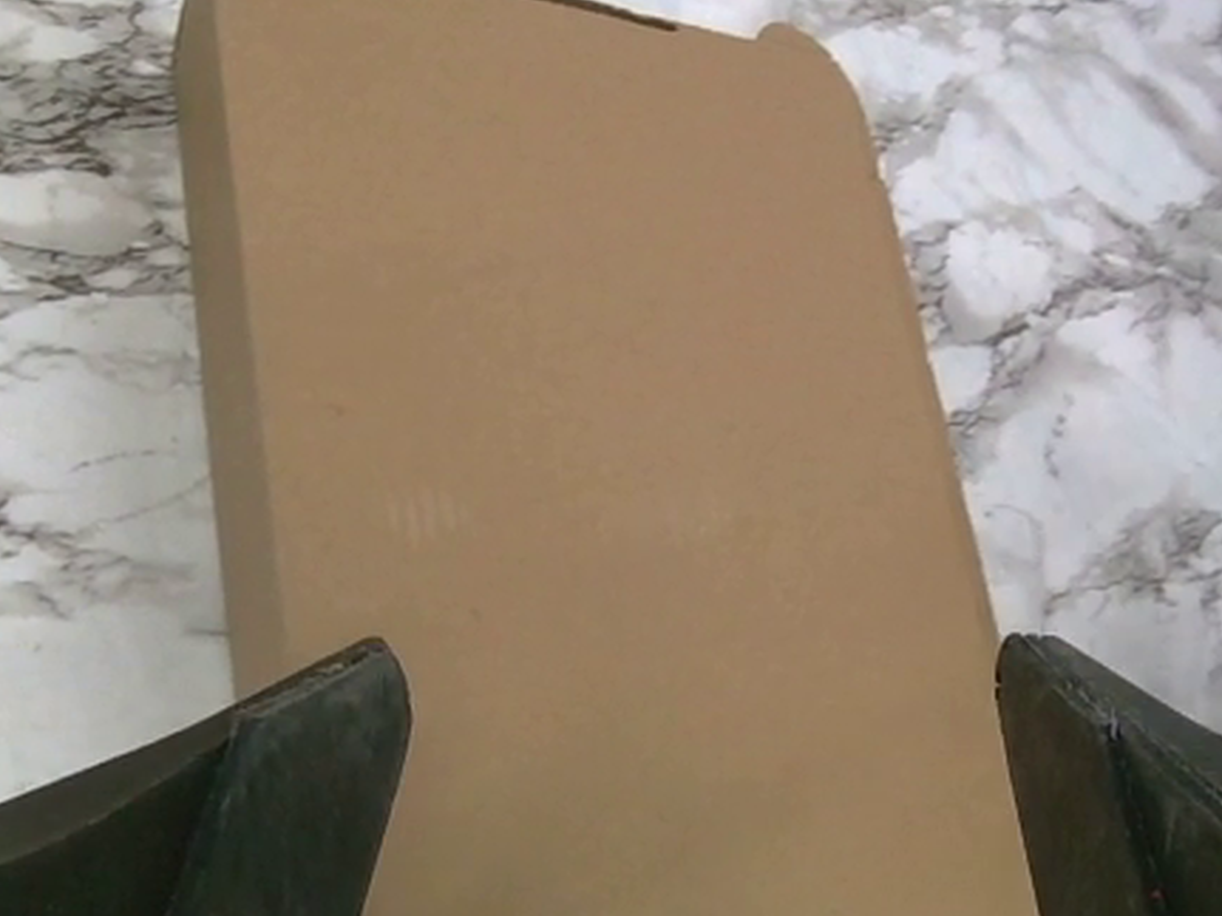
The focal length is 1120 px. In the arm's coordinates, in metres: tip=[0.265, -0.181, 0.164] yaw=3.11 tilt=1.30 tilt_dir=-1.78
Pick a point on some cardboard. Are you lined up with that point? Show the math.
Cardboard: at (571, 406)
Spot straight below the gripper: (474, 758)
Gap right in the picture ≈ 0.014 m
Gap up in the picture ≈ 0.080 m
Picture right, in the arm's axes = (cos(yaw), sin(yaw)) = (cos(3.11), sin(3.11)) = (-1.000, 0.032)
Picture up, in the arm's axes = (-sin(yaw), cos(yaw)) = (-0.032, -1.000)
Move = gap right × picture right + gap up × picture up = 0.014 × (-1.000, 0.032) + 0.080 × (-0.032, -1.000) = (-0.017, -0.080) m
New position = tip + move = (0.265, -0.181) + (-0.017, -0.080) = (0.248, -0.261) m
Length of the move = √((-0.017)² + (-0.080)²) = 0.082 m
Lined up (within 0.02 m)? 0.082 ≥ 0.02, so no
